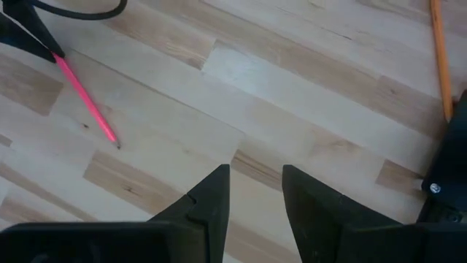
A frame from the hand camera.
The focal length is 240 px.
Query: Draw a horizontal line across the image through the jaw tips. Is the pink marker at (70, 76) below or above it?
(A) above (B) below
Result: A
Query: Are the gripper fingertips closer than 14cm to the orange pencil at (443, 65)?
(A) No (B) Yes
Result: A
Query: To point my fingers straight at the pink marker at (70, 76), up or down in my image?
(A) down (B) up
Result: B
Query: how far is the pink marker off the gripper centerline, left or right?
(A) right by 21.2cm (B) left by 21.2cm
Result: B
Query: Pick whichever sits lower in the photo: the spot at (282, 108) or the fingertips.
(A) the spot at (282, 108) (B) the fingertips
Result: B
